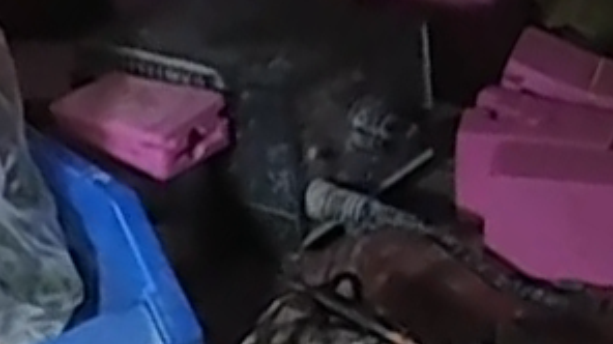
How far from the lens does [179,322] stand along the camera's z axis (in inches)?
18.49

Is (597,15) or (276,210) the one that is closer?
(276,210)

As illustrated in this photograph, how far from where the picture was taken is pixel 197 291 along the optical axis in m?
0.543

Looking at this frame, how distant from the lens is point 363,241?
0.582 meters

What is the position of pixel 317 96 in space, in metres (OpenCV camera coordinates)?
(0.005, -0.034, 0.552)

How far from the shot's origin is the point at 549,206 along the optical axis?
21.22 inches

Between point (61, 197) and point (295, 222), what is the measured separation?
0.358ft

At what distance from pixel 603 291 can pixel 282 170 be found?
153 mm

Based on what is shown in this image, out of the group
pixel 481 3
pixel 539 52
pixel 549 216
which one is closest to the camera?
pixel 549 216

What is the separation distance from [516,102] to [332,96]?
0.095m

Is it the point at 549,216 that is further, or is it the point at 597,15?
the point at 597,15

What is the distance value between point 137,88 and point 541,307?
0.204 m

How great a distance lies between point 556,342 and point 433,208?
160 mm

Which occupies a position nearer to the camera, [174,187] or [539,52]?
[174,187]

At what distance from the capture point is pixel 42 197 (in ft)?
1.629

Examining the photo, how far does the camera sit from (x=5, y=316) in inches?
19.05

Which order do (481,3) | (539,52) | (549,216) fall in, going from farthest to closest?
(481,3) → (539,52) → (549,216)

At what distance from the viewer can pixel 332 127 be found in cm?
56.7

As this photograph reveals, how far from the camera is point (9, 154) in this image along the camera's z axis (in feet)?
1.636

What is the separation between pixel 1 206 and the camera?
458 millimetres

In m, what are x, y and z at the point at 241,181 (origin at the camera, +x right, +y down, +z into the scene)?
(-0.029, 0.004, 0.557)

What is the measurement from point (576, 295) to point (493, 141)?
0.265 feet

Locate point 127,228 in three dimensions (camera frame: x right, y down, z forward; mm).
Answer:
(-69, 22, 479)
